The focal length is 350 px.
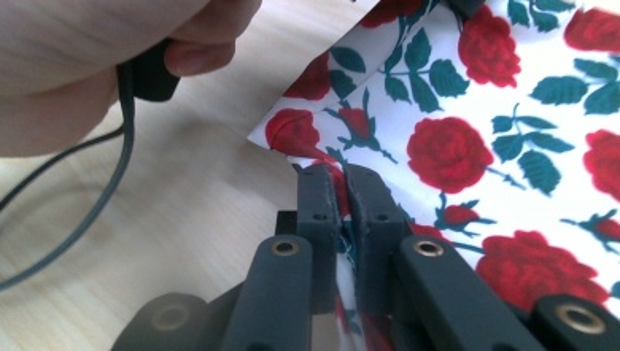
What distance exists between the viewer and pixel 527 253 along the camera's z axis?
9.2 cm

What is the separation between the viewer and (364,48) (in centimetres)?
13.8

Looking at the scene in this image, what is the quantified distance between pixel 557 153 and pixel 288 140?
8.9 centimetres

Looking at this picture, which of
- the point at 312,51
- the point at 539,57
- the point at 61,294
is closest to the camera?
the point at 61,294

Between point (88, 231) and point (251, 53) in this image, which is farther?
point (251, 53)

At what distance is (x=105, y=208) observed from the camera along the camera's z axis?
13.3 centimetres

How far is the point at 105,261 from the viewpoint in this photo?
4.78 inches

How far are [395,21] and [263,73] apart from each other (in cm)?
6.8

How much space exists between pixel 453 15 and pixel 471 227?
0.103 meters

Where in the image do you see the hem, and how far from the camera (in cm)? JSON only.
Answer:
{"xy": [302, 140], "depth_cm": 12.2}

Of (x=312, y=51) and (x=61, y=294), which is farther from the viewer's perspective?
(x=312, y=51)

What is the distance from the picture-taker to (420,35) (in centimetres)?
14.9

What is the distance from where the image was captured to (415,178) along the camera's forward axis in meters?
0.113

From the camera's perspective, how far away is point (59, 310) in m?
0.112

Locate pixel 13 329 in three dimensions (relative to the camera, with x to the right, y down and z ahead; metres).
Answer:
(-0.095, 0.049, 0.109)

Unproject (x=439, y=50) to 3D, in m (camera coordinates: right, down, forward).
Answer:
(0.056, -0.054, 0.149)

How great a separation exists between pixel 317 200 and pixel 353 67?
7.5 centimetres

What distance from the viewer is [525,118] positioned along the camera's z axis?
128 millimetres
